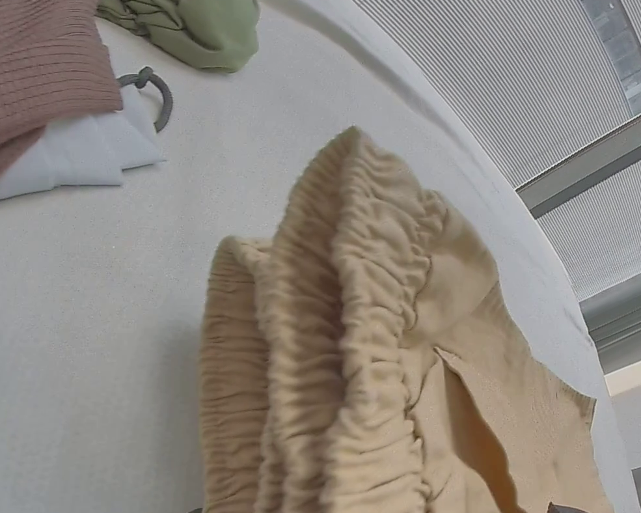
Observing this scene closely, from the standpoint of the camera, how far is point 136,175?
0.405 ft

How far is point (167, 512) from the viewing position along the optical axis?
2.61 inches

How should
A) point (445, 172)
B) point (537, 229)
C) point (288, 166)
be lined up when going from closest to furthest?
point (288, 166) < point (445, 172) < point (537, 229)

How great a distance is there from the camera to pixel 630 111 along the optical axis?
975 millimetres

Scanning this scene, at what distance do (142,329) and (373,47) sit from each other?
0.618 meters

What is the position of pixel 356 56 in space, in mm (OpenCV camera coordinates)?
(37, -259, 419)

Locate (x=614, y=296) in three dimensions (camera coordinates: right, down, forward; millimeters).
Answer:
(1481, 120, 1317)

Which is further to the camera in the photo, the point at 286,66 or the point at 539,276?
the point at 539,276

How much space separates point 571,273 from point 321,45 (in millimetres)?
1642

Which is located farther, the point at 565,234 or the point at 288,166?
the point at 565,234

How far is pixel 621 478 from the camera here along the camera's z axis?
41.8 cm

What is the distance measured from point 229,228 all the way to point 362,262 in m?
0.087

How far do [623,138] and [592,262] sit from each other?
624 mm

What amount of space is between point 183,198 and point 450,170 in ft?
1.279

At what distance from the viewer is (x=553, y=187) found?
1194 mm

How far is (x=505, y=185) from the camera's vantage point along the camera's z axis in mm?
960

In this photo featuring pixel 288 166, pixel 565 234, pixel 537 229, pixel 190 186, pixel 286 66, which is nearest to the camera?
pixel 190 186

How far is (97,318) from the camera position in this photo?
8.7 cm

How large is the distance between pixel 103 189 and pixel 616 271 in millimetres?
1981

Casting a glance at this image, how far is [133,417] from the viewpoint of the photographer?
7.7 cm

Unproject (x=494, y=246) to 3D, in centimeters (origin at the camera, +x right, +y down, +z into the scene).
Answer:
(22.0, -2.1, 40.0)

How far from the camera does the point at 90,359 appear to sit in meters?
0.079
